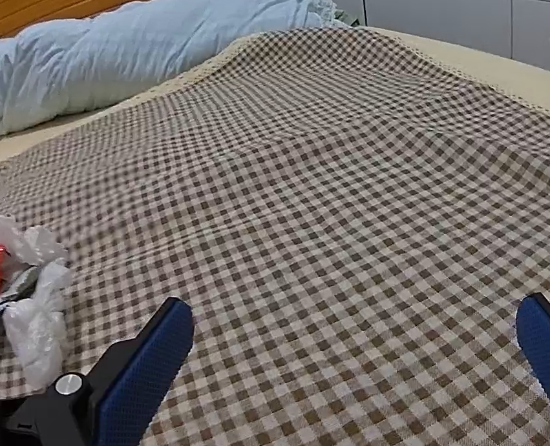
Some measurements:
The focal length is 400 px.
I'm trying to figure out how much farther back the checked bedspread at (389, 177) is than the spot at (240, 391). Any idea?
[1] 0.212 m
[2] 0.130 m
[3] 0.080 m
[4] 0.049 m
2
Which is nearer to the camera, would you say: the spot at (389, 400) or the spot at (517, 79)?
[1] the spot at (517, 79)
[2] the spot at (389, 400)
2
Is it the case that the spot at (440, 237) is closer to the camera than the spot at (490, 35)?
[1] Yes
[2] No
1
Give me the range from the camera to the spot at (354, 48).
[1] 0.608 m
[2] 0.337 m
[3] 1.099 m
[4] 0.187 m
1
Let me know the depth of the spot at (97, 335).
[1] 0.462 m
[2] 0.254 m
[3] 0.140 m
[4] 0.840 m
2
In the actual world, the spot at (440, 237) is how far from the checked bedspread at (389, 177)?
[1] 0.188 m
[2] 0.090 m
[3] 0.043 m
2
